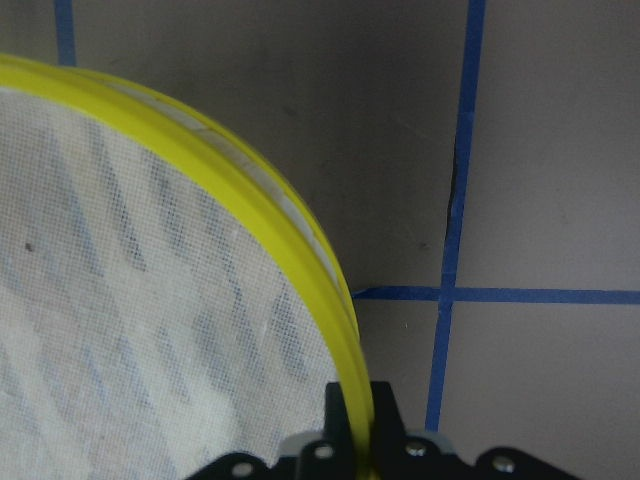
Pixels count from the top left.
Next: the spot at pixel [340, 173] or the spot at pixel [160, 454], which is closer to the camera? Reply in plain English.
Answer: The nearer to the camera, of the spot at pixel [340, 173] and the spot at pixel [160, 454], is the spot at pixel [160, 454].
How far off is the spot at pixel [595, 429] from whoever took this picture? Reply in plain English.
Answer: The spot at pixel [595, 429] sits 34.1 centimetres from the camera.
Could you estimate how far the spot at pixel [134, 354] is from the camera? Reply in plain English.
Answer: The distance between the lens and the spot at pixel [134, 354] is 20.0 centimetres.
